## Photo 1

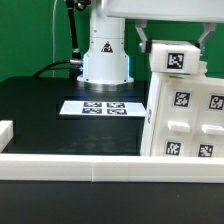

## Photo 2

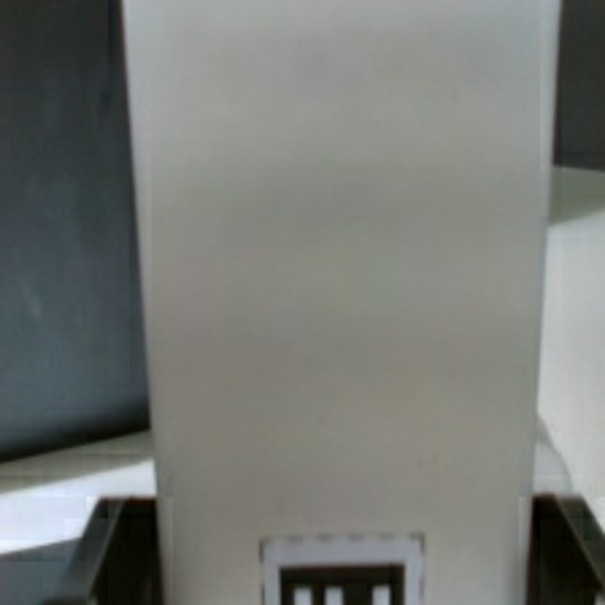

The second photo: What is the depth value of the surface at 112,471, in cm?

25.1

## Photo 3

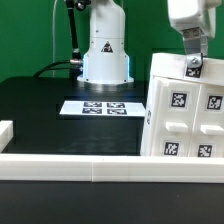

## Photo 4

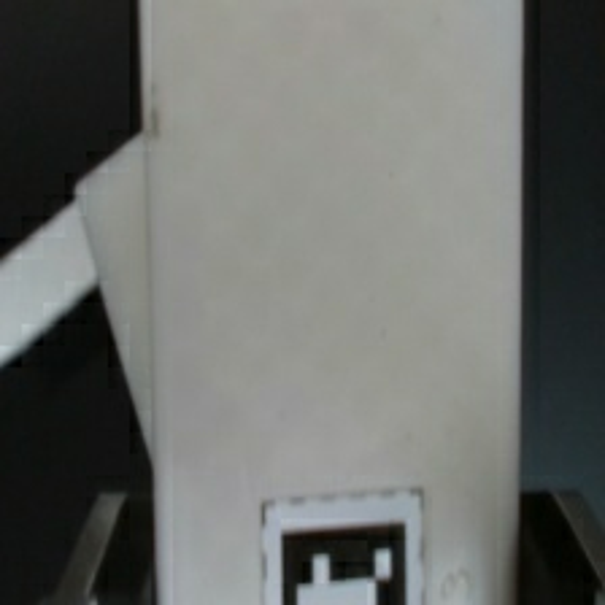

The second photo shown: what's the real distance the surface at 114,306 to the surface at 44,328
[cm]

4.3

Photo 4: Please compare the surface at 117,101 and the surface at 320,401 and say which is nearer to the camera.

surface at 320,401

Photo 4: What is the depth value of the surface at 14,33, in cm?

20.4

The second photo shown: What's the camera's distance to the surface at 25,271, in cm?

25.3

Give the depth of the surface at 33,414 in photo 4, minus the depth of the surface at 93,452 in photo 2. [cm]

-4.3

